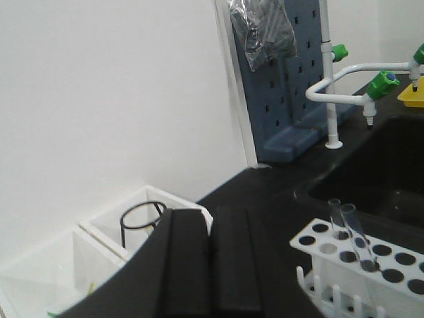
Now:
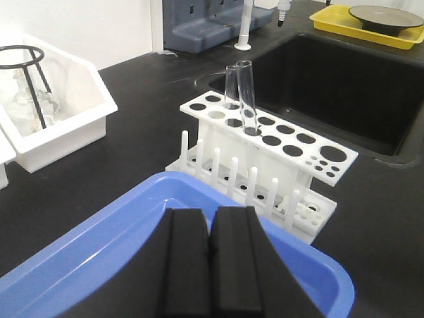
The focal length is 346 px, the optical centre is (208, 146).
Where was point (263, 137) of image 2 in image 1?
[383, 273]
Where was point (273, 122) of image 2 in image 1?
[390, 250]
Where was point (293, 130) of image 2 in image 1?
[414, 259]
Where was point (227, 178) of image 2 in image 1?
[351, 309]
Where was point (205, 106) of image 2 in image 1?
[314, 239]
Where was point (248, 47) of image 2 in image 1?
[340, 144]
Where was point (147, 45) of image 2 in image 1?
[243, 163]
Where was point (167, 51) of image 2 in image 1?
[262, 164]
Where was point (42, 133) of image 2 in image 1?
hidden
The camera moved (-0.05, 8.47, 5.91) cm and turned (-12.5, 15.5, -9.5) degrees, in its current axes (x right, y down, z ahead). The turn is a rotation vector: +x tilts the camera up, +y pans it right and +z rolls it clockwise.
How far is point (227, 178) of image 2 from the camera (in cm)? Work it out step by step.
Match in image 1: (351, 309)
Lens distortion: small
With the camera's turn undone = (351, 309) rotated by (12.5, -15.5, 9.5) degrees = (225, 229)
Disparity in y = 229 - 178 = 51 px
Pixels from centre = 229 - 146 = 83 px
Depth = (focal length * move down - pixels from centre * move ahead) / disparity = (346 * 8.47 - 83 * 5.91) / 51 = (2930.62 - 490.53) / 51 = 2440.09 / 51 = 47.8 cm
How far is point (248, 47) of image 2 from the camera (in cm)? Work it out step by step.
Match in image 1: (340, 144)
Lens distortion: small
With the camera's turn undone = (340, 144) rotated by (12.5, -15.5, 9.5) degrees = (247, 83)
Disparity in y = 83 - 47 = 36 px
Pixels from centre = 83 - 146 = -63 px
Depth = (focal length * move down - pixels from centre * move ahead) / disparity = (346 * 8.47 - (-63) * 5.91) / 36 = (2930.62 - (-372.33)) / 36 = 3302.95 / 36 = 91.7 cm
